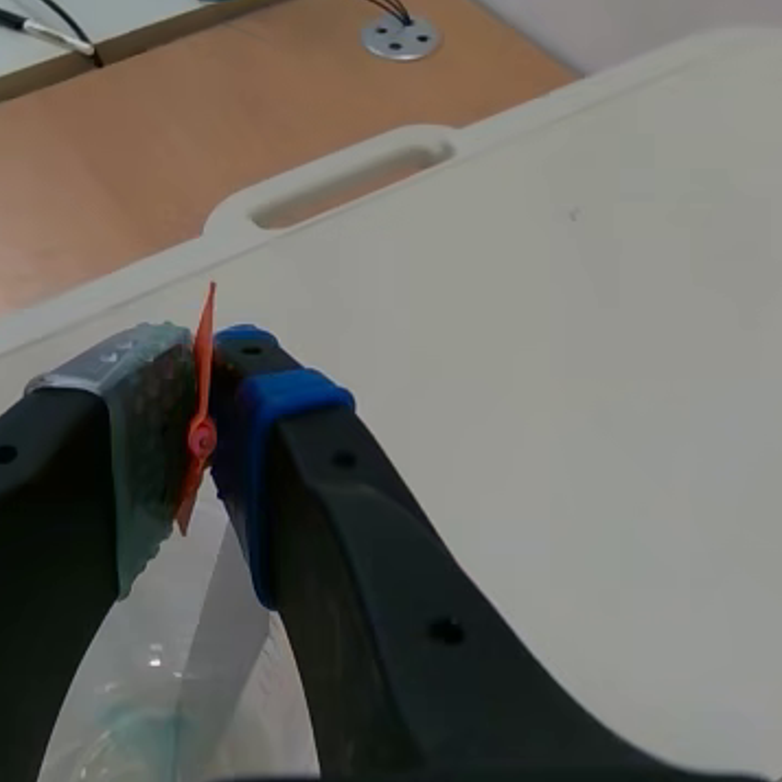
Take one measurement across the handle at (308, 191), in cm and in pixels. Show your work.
Physical size ~ 12.8 cm
Edge pixels: (204, 234), (458, 131)
Size in the image = sqrt((458 - 204)**2 + (234 - 131)**2) = 274 px
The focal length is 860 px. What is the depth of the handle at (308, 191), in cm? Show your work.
Distance = focal length * physical size / size in the image = 860 * 12.8 / 274 = 40.2 cm
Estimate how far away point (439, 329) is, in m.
0.332
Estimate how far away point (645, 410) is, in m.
0.307
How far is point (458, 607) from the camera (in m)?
0.068
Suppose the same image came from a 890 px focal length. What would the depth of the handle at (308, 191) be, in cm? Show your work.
Distance = focal length * physical size / size in the image = 890 * 12.8 / 274 = 41.6 cm
